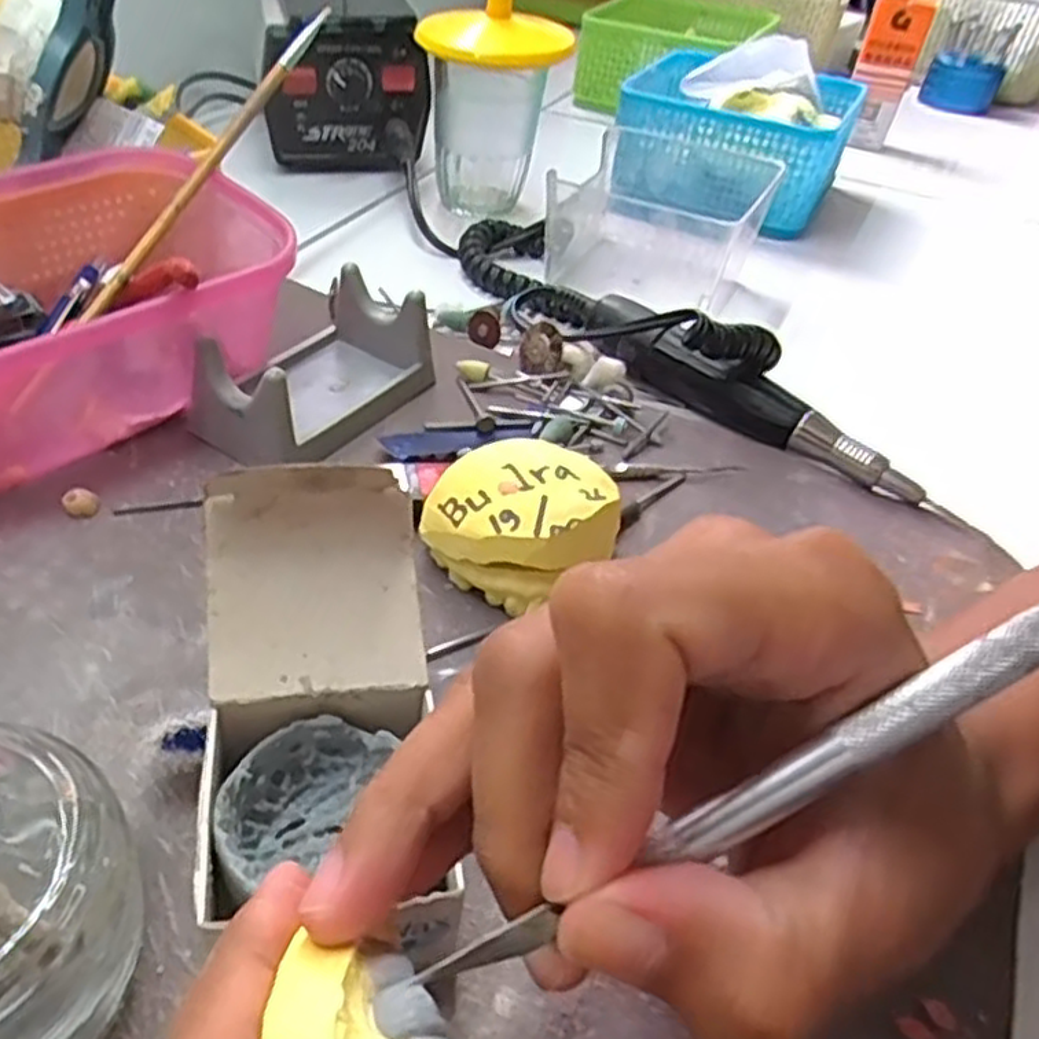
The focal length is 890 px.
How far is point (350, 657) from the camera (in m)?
0.188
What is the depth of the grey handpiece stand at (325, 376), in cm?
35.8
